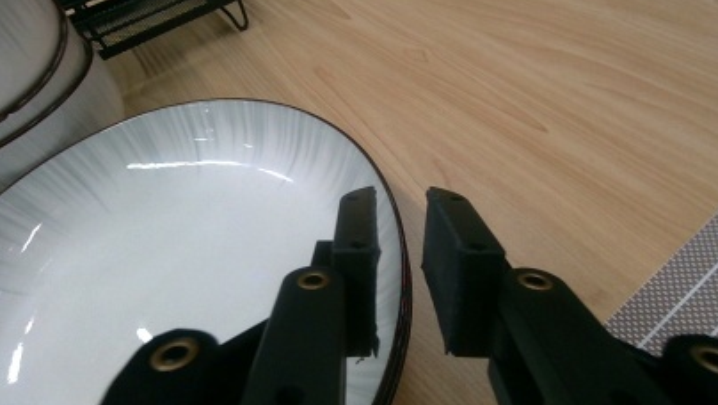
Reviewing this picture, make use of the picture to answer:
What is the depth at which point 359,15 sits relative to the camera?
0.300 meters

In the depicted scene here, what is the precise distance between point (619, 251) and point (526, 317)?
12.9 centimetres

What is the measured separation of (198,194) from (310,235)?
0.211 ft

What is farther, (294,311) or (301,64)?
(301,64)

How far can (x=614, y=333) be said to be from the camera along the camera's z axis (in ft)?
0.467

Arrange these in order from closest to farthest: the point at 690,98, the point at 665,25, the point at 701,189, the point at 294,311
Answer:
the point at 294,311 → the point at 701,189 → the point at 690,98 → the point at 665,25

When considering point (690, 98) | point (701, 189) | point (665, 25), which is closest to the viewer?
point (701, 189)

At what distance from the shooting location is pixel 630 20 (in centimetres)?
25.1

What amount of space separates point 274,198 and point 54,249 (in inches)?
3.97

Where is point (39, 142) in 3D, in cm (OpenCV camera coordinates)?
(-13.8, -2.6, 16.7)

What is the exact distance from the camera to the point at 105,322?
163 mm

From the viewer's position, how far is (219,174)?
0.631 ft

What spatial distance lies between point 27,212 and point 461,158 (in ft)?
0.668

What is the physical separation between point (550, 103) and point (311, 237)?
0.154m

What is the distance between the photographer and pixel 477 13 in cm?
28.0

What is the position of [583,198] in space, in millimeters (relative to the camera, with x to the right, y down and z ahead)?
(105, -2, 178)

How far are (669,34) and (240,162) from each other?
0.269 meters

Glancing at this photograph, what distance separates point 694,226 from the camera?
162mm

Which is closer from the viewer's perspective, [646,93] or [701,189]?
[701,189]

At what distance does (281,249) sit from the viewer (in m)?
0.169

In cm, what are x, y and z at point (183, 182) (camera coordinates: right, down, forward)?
(-8.7, -1.0, 19.3)

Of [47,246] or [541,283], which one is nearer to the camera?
[541,283]

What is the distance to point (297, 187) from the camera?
182mm
